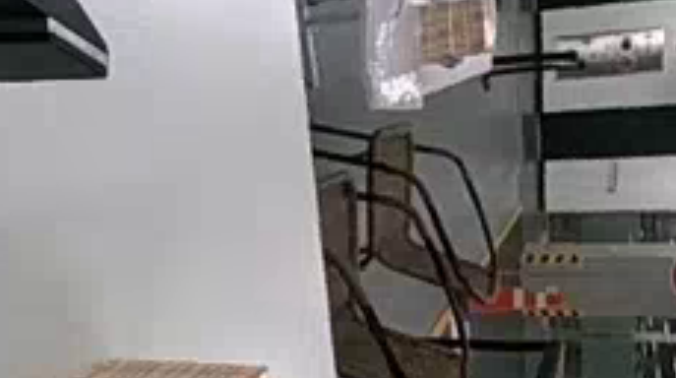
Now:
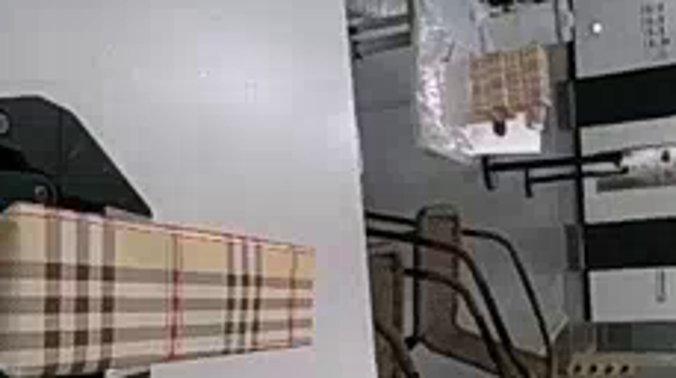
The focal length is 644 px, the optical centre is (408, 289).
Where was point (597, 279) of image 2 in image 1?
[552, 169]
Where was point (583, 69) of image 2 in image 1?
out of view
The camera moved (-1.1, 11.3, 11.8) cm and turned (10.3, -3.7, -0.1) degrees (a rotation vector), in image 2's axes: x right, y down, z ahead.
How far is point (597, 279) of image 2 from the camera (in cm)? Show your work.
Same point in image 1: (552, 169)
Lens distortion: small
Without the rotation = (552, 169) rotated by (-10.3, 3.7, 0.1) degrees = (594, 285)
Shift in y = 285 − 279 = 6 px, too small to triangulate
Depth by eye ≈ 1030.0 cm
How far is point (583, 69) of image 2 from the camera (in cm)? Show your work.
Same point in image 1: out of view, so can't triangulate
Depth by eye ≈ 1003.9 cm
